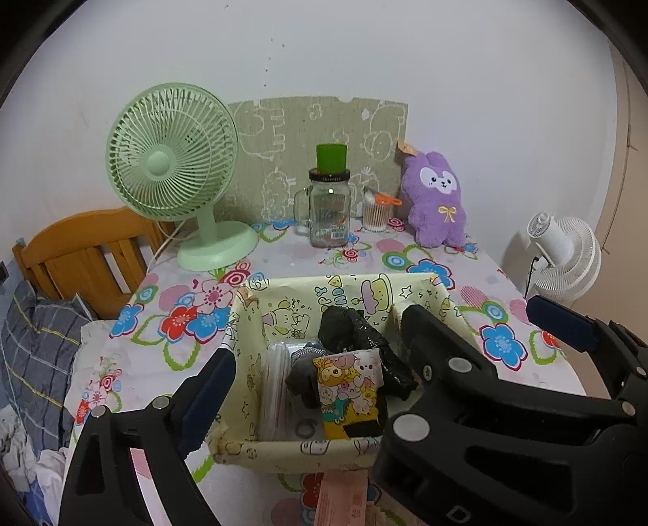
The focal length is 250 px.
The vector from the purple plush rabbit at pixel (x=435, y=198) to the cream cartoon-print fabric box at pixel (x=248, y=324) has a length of 414 mm.
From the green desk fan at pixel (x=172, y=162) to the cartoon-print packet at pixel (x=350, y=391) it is 330 mm.
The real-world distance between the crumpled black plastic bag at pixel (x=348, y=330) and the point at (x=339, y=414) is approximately 69 mm.
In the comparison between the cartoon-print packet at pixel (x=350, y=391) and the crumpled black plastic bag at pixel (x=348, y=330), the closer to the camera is the cartoon-print packet.
